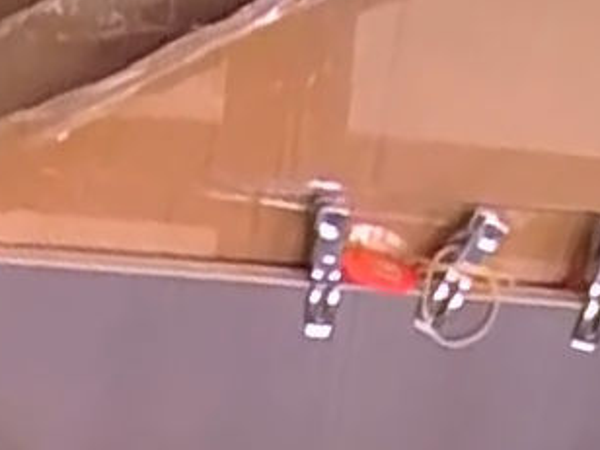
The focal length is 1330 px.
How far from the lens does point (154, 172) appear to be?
596 millimetres

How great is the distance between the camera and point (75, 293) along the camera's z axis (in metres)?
0.598

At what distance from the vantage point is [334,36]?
1.927ft

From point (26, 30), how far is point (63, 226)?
36.5 centimetres

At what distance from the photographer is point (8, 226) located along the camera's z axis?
58.8 cm

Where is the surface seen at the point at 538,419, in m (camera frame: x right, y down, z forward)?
(0.110, 0.090, 0.617)

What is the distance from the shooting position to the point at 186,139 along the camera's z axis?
0.589 meters

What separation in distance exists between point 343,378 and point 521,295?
88 mm

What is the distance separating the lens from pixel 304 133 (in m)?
0.615

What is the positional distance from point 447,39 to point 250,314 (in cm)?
15.7

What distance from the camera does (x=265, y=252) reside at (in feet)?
1.995

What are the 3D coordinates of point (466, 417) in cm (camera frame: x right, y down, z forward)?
(7.7, 8.9, 61.4)

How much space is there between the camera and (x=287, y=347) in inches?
23.68

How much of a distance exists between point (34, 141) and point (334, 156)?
13.3 cm

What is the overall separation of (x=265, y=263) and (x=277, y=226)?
0.019 m

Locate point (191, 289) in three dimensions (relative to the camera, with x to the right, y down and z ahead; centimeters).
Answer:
(-4.9, 2.9, 59.6)

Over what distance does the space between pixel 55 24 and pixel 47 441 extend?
38.1cm

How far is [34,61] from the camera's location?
0.929 meters
